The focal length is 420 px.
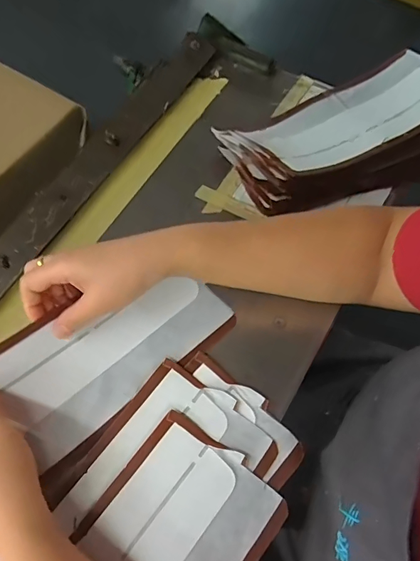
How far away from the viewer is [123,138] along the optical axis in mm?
490

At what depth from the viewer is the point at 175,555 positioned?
0.280 m

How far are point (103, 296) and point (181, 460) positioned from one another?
0.147m

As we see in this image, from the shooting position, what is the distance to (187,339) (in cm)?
37.9

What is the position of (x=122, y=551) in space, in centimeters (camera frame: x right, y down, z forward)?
(-6.6, 20.5, 28.0)

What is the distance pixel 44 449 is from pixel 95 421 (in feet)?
0.151

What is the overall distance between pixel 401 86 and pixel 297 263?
0.848ft

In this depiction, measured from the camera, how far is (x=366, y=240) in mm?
358

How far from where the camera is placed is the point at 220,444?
0.325m

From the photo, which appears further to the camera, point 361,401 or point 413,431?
point 361,401

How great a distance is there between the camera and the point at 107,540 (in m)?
0.283

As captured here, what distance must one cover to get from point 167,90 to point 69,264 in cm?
30.9

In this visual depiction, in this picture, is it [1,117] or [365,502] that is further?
[1,117]

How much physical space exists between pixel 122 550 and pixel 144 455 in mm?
72

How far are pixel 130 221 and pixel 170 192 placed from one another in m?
0.053

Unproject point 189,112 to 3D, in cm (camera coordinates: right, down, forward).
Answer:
(-2.6, -18.9, 53.4)

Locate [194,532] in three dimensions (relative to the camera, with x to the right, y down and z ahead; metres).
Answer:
(-0.012, 0.194, 0.291)

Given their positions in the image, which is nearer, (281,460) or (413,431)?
(413,431)

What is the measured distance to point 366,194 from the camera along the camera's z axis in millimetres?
477

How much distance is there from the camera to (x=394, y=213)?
0.370m

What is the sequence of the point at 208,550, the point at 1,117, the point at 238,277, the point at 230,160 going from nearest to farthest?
the point at 208,550 < the point at 238,277 < the point at 230,160 < the point at 1,117

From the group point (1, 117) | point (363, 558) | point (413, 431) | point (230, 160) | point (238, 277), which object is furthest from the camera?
point (1, 117)

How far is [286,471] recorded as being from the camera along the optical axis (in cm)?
32.3
